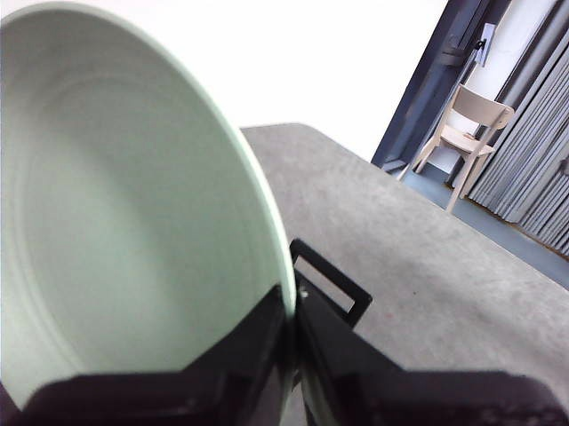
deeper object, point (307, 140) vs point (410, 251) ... Point (307, 140)
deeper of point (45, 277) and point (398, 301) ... Point (398, 301)
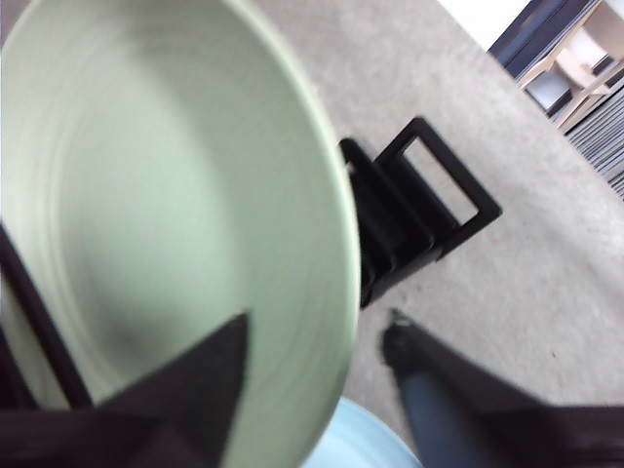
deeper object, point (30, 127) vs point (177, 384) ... Point (30, 127)
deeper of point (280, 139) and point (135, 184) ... Point (135, 184)
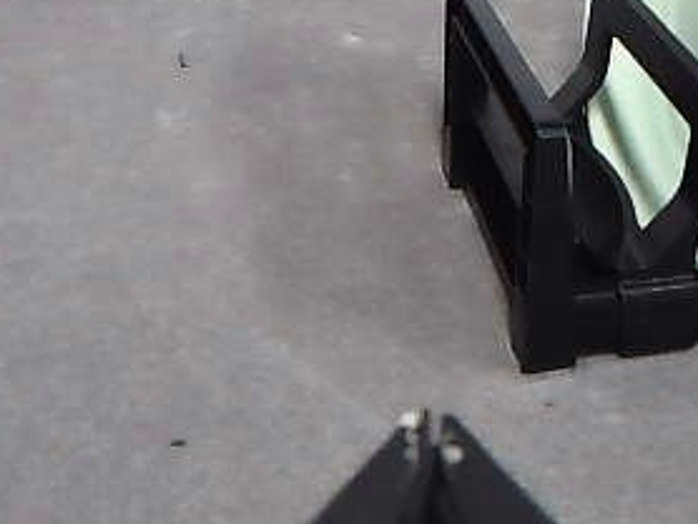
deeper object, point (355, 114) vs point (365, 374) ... Point (355, 114)
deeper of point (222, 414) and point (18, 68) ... Point (18, 68)
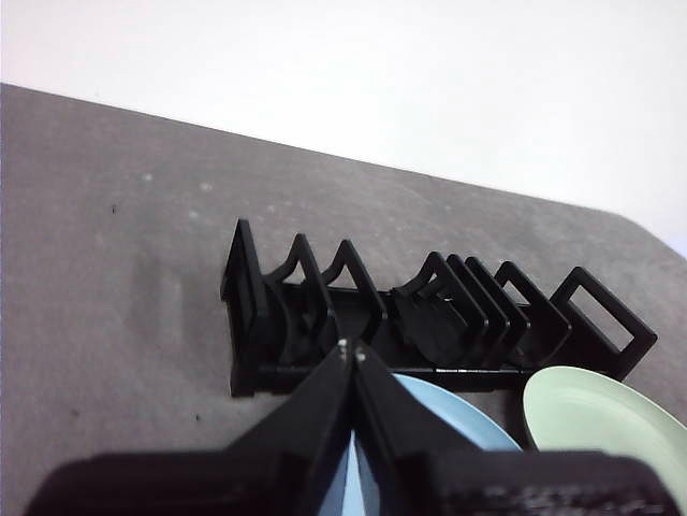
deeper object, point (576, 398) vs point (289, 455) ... Point (576, 398)
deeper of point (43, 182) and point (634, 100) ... Point (634, 100)
